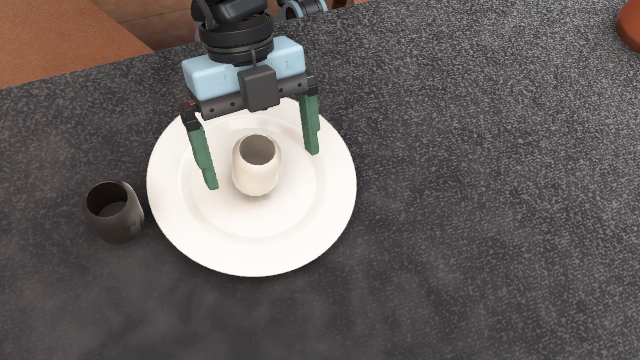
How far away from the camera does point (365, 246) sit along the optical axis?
0.590 meters

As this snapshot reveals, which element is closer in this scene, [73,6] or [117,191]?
[117,191]

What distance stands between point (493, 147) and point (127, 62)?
0.539 m

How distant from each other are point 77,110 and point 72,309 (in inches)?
10.17

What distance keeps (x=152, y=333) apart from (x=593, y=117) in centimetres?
71.8

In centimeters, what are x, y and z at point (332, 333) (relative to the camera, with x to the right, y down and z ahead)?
(1.4, 17.4, 53.5)

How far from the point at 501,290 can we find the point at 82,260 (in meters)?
0.500

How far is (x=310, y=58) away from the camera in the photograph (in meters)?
0.718

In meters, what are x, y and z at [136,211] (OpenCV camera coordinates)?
(-0.199, 0.034, 0.512)

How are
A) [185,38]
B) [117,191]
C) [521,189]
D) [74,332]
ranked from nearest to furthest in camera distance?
1. [74,332]
2. [117,191]
3. [521,189]
4. [185,38]

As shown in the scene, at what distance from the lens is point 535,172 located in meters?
0.687

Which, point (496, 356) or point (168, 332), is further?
point (496, 356)

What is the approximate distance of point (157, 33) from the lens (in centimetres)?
165.7

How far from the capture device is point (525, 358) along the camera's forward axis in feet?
1.830

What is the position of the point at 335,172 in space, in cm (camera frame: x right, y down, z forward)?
(2.0, -1.0, 61.4)

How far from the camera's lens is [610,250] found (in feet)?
2.121

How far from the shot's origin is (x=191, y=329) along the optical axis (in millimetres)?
512

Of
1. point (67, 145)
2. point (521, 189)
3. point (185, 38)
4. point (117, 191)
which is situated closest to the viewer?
point (117, 191)

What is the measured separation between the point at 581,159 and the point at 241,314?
0.548 meters

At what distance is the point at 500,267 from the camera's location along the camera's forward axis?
0.607 m

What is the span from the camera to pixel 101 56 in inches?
40.59

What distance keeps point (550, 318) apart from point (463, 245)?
135mm

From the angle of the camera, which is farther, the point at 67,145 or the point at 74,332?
the point at 67,145
